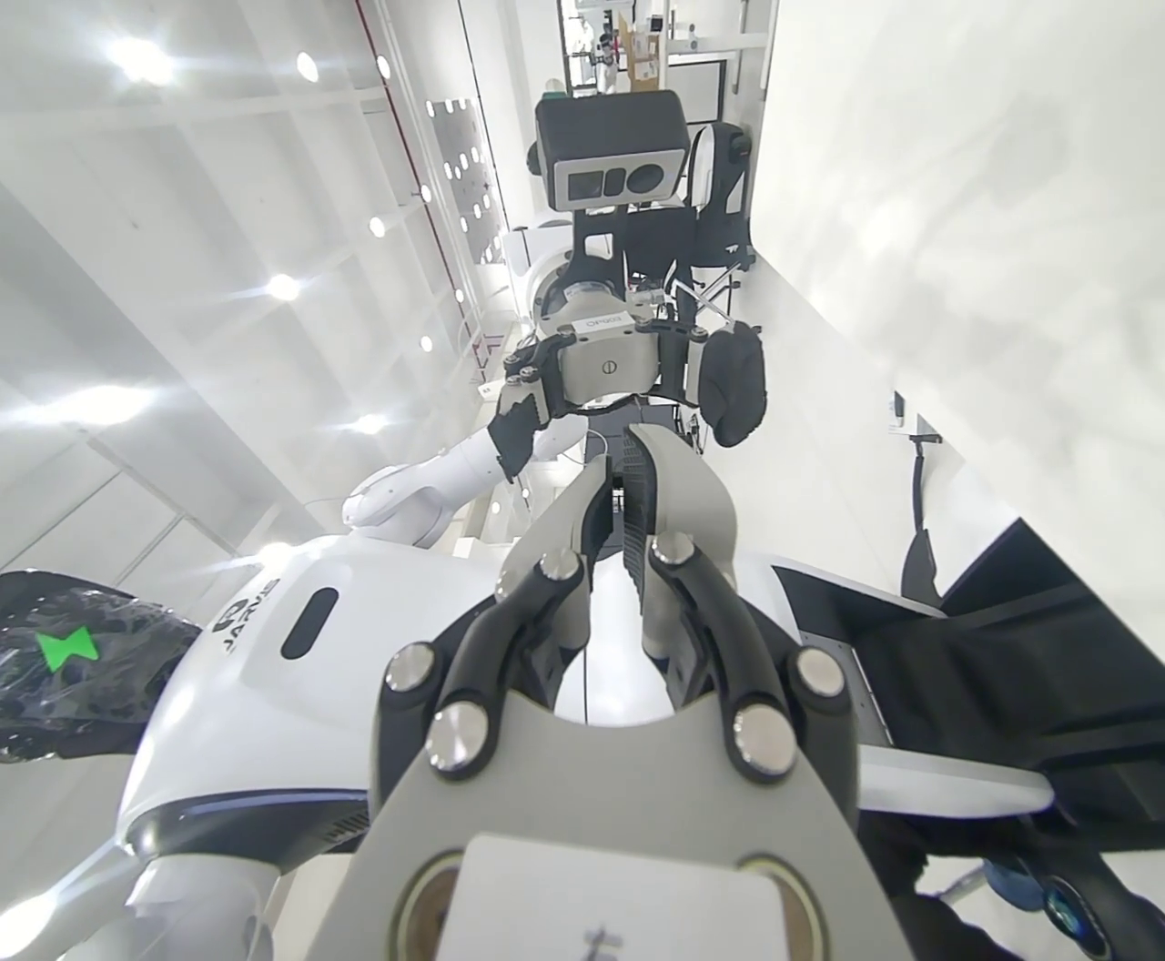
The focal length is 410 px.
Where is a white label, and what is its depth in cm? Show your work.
Pixel: (523, 899)
Endpoints: (454, 897), (779, 897)
Span in pixels = 779 - 454 = 325 px
Physical span ~ 3.5 cm
Distance = focal length * physical span / span in pixels = 410 * 3.5 / 325 = 4.4 cm
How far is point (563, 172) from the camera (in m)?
0.178
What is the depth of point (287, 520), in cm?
439.5
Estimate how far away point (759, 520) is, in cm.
275.8
